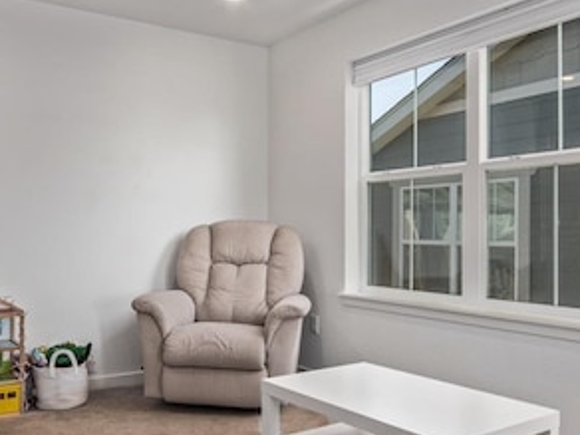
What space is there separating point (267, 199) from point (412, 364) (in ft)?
6.21

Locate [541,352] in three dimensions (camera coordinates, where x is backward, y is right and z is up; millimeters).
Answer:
(-2923, 1151, -620)

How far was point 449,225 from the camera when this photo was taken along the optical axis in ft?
11.8

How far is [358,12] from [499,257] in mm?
1823

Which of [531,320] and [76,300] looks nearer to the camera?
[531,320]

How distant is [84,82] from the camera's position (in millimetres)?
4172

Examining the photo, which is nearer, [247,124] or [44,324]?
[44,324]

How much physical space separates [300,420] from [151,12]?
9.16ft

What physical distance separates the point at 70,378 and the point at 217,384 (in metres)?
0.91

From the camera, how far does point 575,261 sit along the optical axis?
294cm

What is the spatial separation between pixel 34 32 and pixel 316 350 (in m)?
2.81

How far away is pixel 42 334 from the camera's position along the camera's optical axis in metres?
3.97

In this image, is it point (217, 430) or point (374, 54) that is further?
point (374, 54)

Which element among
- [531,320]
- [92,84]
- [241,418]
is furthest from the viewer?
[92,84]

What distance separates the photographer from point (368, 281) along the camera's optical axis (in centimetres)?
420

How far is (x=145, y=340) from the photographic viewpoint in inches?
147

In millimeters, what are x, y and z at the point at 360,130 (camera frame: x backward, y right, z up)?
(-4233, 470, 588)

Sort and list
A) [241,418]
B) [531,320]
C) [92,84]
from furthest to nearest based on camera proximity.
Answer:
[92,84]
[241,418]
[531,320]

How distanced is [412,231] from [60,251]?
7.40 feet

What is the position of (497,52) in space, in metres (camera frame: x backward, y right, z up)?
(-3.33, 1.09, 0.87)

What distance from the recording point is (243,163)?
4857 millimetres

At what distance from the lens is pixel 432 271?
3.71 meters

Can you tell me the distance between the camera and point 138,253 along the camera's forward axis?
4.36 meters
